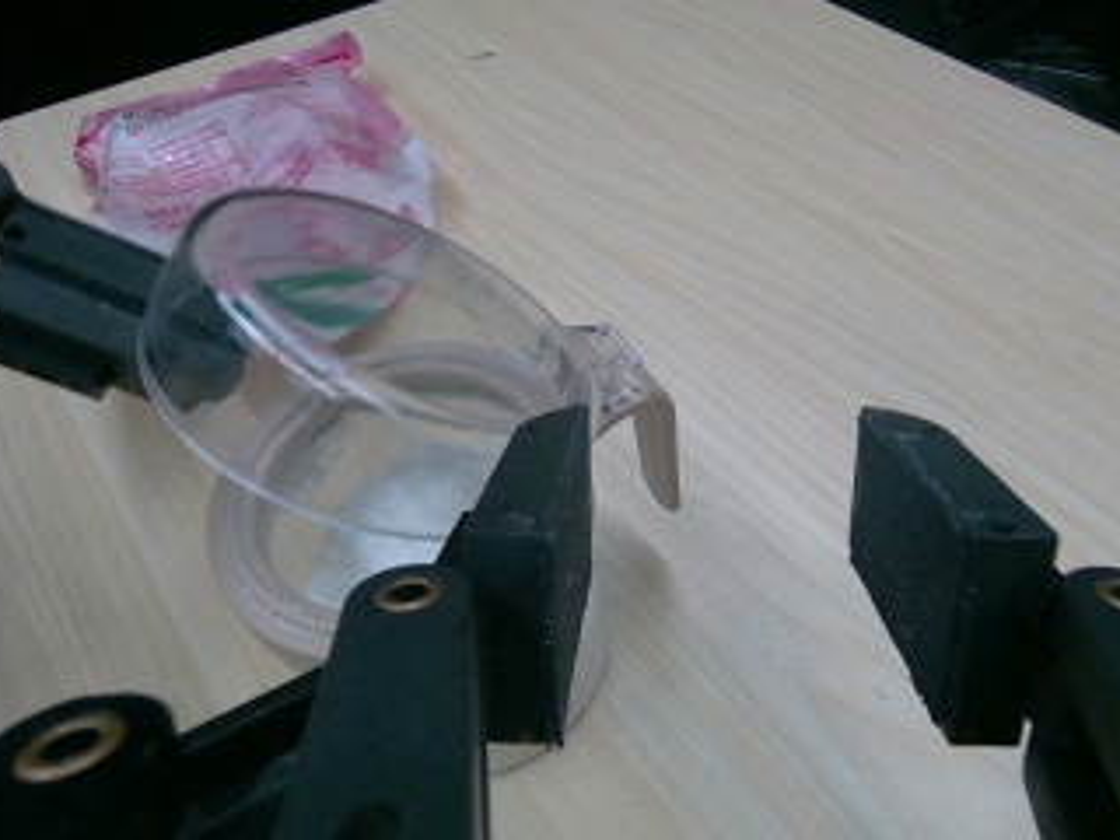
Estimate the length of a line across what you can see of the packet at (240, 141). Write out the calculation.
True size ≈ 16.1 cm
Endpoints: (74, 159), (402, 125)
Apparent size = sqrt((402 - 74)^2 + (159 - 125)^2) = 330 px
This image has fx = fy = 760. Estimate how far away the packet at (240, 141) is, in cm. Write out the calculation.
Depth = focal length * true size / apparent size = 760 * 16.1 / 330 = 37.1 cm
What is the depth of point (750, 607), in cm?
24.4
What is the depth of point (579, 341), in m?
0.173
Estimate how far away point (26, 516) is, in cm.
26.2
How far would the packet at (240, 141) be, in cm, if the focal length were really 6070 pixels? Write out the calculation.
Depth = focal length * true size / apparent size = 6070 * 16.1 / 330 = 296.1 cm
